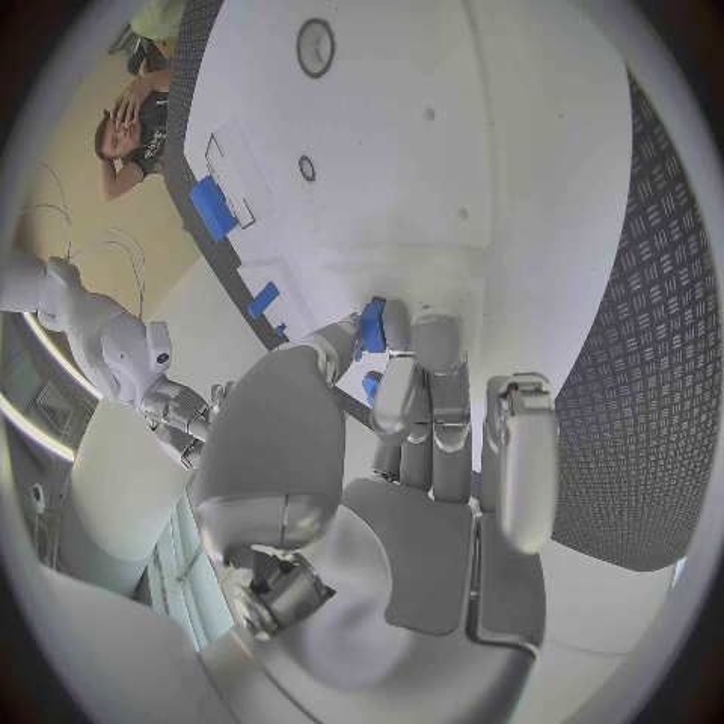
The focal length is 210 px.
Q1. Am I right that the spot at (x=281, y=240) is closer to the camera than the spot at (x=284, y=214), or not?
a: Yes b: No
A1. b

Q2. Who's farther from the camera here, the spot at (x=424, y=252) or the spot at (x=451, y=208)?
a: the spot at (x=424, y=252) b: the spot at (x=451, y=208)
A2. a

Q3. distance camera the spot at (x=404, y=193)
a: 7 centimeters b: 15 centimeters
A3. a

Q4. What's the range from the camera to the spot at (x=481, y=249)?
a: 7 centimeters b: 4 centimeters
A4. a

Q5. is the camera less than 5 centimeters away from the spot at (x=371, y=150)
a: No b: Yes
A5. a

